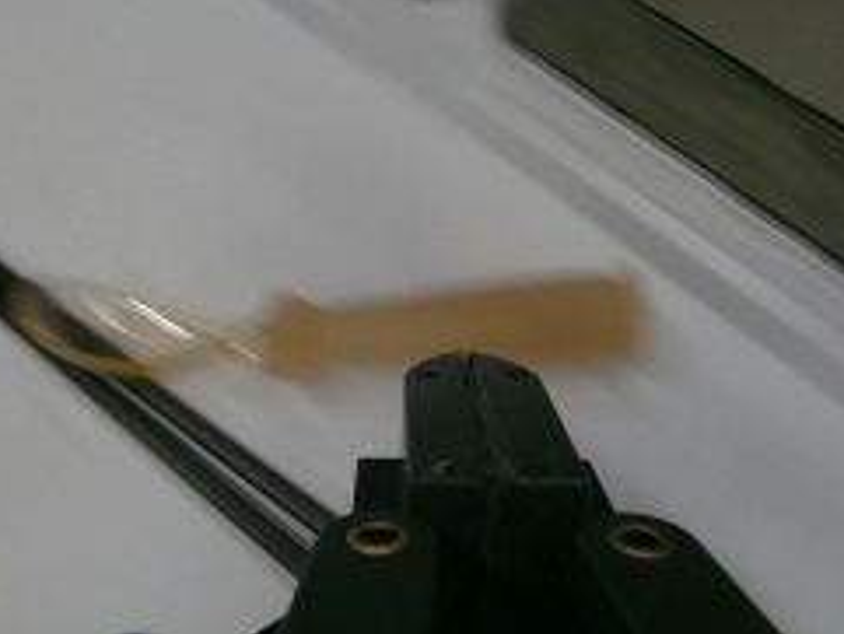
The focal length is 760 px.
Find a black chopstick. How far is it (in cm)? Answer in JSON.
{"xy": [159, 418], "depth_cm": 16.1}
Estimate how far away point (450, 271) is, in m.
0.177
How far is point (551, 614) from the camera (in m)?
0.075
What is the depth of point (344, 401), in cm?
16.3
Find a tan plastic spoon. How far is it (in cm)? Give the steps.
Pixel: (541, 320)
Opposite edges: (23, 330), (635, 322)
Size in pixels = sqrt((635 - 23)^2 + (330 - 322)^2) = 612 px
Real size: about 13.6 cm
Depth = focal length * real size / size in pixels = 760 * 13.6 / 612 = 16.9 cm
